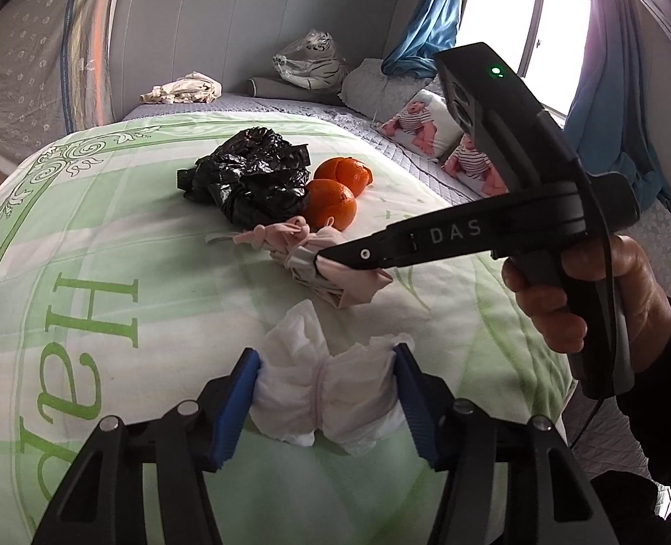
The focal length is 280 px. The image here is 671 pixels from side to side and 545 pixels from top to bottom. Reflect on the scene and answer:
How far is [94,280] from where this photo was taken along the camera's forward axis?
0.14 m

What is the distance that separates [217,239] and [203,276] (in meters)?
0.04

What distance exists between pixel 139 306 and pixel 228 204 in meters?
0.10

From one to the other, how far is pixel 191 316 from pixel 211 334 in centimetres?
1.8

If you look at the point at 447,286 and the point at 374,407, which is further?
the point at 447,286

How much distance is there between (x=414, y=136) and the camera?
119.0 centimetres

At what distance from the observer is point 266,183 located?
0.19 meters

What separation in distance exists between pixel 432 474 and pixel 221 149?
349 millimetres

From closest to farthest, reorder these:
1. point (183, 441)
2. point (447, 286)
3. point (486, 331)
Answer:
point (183, 441) → point (486, 331) → point (447, 286)

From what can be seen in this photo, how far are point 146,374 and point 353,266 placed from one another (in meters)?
0.12

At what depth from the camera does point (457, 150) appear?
1.08m

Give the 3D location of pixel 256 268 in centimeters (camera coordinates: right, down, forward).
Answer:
(-5.5, -0.3, 19.0)

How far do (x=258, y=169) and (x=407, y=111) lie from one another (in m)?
1.31

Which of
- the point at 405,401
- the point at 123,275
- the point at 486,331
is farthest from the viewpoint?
the point at 486,331

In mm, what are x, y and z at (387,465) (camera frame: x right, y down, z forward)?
(25, 89, 107)

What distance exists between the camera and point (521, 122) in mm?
90

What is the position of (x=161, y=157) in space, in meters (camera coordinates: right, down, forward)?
(-0.231, -0.156, 0.304)

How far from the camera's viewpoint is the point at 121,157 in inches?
11.57

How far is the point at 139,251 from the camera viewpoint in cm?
17.6

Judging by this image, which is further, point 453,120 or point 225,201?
point 453,120

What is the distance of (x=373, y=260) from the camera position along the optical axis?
0.476ft

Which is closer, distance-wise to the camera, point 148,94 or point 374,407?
point 374,407

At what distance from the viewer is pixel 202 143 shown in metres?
0.36
